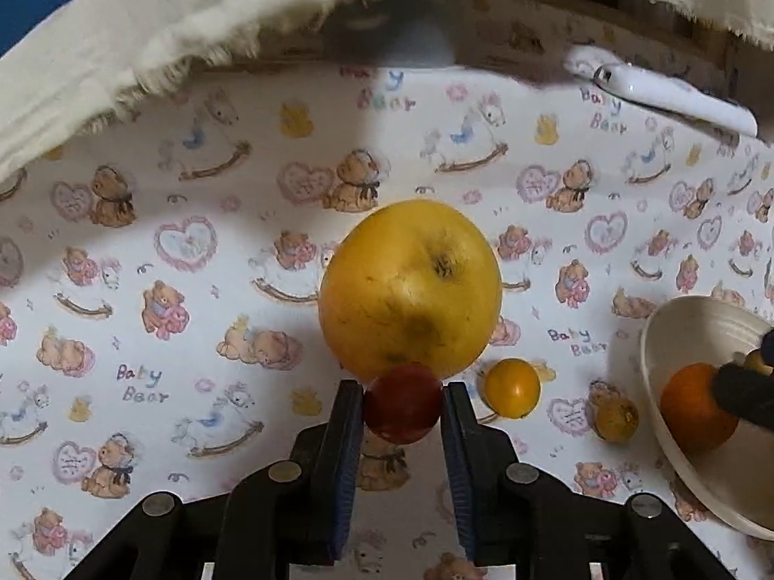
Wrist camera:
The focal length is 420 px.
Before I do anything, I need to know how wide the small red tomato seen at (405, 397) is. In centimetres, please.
I'd put it at 2.5 cm.

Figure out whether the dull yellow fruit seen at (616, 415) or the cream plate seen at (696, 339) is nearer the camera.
The dull yellow fruit, I think.

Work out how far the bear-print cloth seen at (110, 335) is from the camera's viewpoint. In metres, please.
Depth: 0.208 m.

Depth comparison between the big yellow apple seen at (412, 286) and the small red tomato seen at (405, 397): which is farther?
The big yellow apple, I'd say.

